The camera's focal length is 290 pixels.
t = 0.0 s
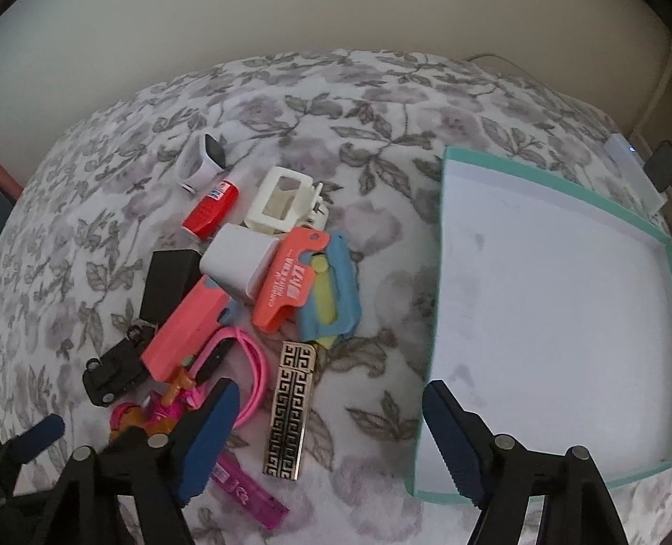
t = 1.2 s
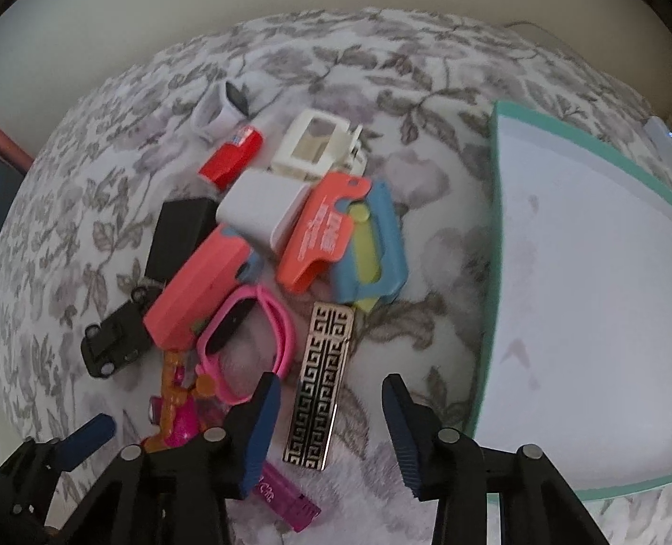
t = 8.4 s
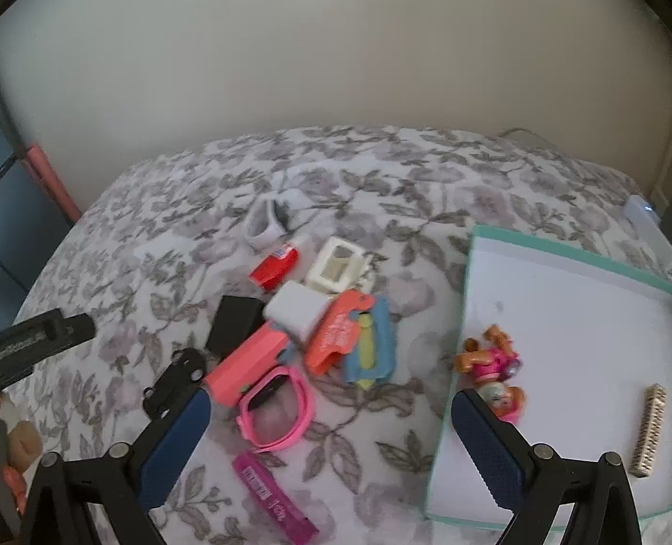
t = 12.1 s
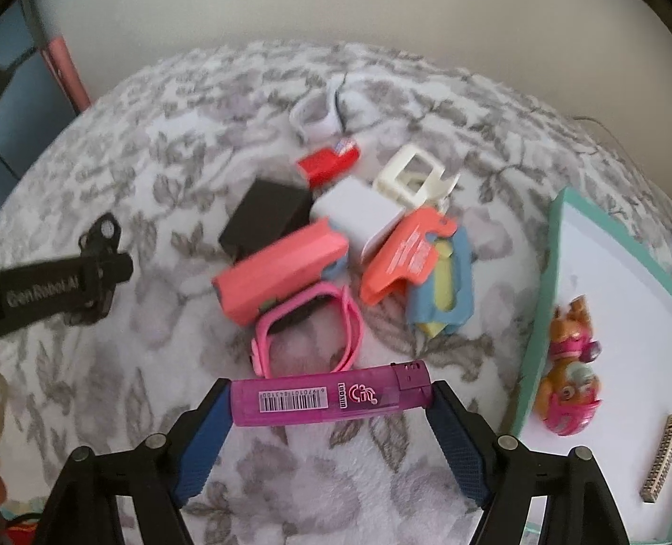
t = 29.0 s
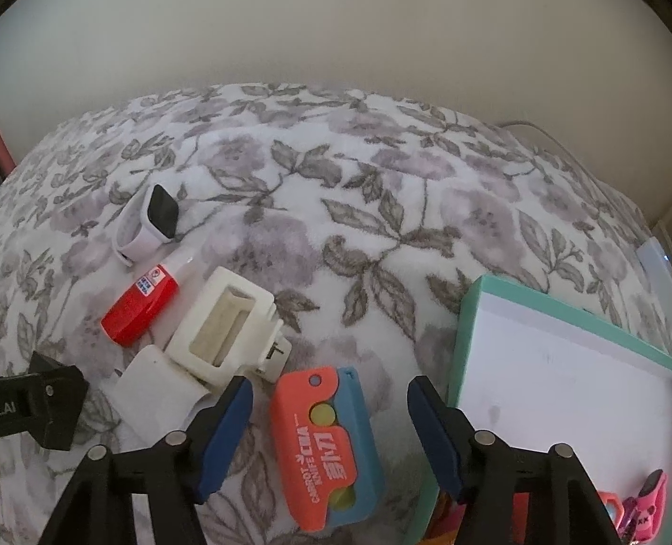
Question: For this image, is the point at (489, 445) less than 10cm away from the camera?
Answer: yes

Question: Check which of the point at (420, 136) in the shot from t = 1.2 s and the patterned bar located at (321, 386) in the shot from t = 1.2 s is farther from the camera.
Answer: the point at (420, 136) in the shot from t = 1.2 s

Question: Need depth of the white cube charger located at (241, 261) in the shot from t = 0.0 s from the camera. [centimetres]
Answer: 17.6cm

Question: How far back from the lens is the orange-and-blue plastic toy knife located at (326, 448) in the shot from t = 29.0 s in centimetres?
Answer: 10.0cm

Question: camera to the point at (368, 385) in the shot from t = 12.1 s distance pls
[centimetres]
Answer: 10.3cm

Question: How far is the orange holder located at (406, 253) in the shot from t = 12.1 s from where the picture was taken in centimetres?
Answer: 15.6cm

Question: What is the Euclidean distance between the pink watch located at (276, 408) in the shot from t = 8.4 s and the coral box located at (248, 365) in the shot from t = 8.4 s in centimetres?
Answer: 4.3cm

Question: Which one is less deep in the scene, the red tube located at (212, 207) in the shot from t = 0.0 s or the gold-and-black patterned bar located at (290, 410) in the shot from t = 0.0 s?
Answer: the gold-and-black patterned bar

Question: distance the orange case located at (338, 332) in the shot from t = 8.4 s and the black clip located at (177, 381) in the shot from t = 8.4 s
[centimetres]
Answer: 13.9cm

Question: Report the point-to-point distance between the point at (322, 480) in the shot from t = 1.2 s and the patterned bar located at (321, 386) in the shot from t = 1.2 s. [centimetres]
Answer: 5.4cm

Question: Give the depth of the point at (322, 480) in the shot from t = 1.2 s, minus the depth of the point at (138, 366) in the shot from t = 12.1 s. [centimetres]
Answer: -2.8cm

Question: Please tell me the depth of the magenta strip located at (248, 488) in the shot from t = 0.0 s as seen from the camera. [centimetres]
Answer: 13.0cm

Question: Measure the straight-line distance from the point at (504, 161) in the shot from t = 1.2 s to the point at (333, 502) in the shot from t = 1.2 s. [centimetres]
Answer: 23.4cm

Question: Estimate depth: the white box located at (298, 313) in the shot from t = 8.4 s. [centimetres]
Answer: 22.0cm

